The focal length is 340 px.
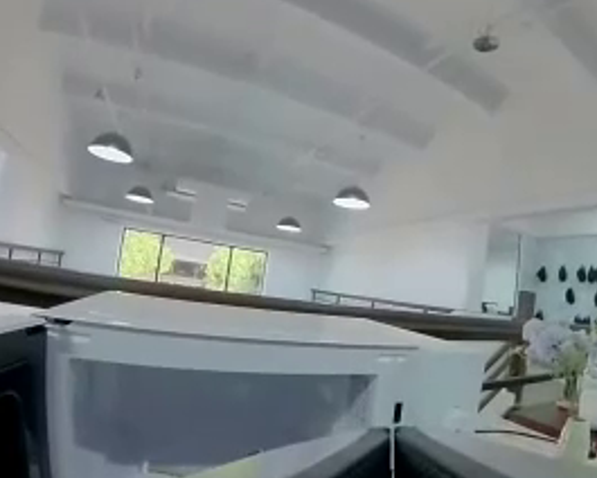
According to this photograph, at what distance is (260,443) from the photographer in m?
0.474

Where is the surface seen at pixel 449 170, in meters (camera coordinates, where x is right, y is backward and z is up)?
(1.979, -4.236, 0.964)

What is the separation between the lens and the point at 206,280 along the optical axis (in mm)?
6104

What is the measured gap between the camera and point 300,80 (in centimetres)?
408.0

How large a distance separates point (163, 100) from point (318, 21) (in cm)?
240.4

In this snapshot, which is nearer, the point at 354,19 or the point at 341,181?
the point at 354,19

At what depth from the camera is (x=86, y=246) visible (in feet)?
18.498

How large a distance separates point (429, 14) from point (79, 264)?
612.8cm

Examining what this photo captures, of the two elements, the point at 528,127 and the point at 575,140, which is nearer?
the point at 575,140

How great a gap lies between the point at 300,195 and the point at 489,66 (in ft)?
13.066

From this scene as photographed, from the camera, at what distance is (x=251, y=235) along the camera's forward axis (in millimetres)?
6250

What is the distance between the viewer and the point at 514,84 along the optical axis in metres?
3.134

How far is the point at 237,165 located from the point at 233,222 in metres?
0.988

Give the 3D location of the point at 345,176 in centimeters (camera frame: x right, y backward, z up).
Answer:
(80.8, -599.4, 110.6)

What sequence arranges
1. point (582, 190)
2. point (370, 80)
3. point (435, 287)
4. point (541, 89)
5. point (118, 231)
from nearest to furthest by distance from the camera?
point (582, 190), point (541, 89), point (370, 80), point (435, 287), point (118, 231)

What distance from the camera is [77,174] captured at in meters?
5.396

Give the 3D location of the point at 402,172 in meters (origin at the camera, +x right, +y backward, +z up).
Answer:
(1.578, -5.126, 1.066)

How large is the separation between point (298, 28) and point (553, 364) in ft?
12.311

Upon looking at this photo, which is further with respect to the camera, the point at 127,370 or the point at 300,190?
the point at 300,190

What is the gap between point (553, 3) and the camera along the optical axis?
1.978 m

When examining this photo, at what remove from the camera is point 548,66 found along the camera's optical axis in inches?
104.08

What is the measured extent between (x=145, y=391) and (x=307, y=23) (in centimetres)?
363.7

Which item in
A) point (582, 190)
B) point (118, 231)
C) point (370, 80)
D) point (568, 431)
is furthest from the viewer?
point (118, 231)
